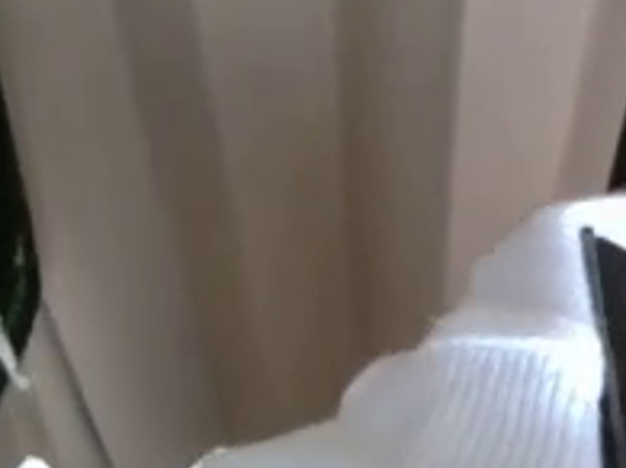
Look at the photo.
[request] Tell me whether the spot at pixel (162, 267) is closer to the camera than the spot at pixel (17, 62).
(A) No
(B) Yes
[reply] A
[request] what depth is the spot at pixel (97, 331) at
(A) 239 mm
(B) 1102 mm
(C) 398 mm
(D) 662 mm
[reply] B
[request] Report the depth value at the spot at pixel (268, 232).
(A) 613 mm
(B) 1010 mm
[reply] B
